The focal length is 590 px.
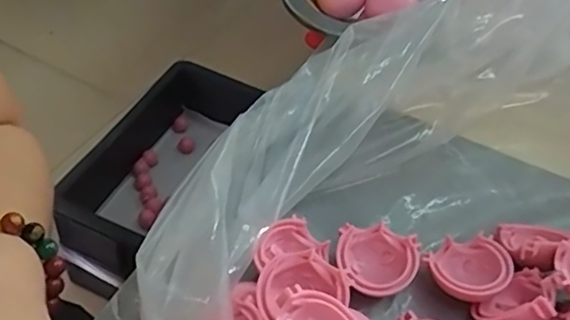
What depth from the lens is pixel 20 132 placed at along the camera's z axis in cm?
32.6

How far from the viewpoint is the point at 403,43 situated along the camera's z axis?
274mm

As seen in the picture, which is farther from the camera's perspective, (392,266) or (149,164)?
(149,164)

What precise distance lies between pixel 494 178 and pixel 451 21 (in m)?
0.074

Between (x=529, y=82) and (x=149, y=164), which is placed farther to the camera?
(x=149, y=164)

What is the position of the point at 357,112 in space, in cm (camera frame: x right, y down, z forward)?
(3.2, -2.1, 25.7)

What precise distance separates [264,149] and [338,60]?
2.38 inches

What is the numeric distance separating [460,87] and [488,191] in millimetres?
49

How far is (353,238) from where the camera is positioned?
0.744 feet

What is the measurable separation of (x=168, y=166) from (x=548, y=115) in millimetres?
901

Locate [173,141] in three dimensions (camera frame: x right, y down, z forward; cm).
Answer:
(-21.6, -3.6, 113.3)

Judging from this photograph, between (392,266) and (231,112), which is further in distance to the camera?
(231,112)

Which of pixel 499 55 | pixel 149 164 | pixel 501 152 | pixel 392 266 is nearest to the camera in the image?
pixel 392 266

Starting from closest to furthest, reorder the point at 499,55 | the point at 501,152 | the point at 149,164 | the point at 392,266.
the point at 392,266
the point at 499,55
the point at 501,152
the point at 149,164

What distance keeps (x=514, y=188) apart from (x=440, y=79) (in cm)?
6.0

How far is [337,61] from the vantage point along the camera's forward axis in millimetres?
273

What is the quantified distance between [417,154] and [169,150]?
2.992 ft

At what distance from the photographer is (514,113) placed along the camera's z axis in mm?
274

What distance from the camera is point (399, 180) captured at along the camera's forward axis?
0.255 m

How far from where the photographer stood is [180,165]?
1112 mm

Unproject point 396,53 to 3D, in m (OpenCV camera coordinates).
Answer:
(0.051, -0.049, 0.271)

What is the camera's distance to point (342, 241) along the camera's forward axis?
8.84 inches

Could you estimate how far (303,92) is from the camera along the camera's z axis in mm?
266
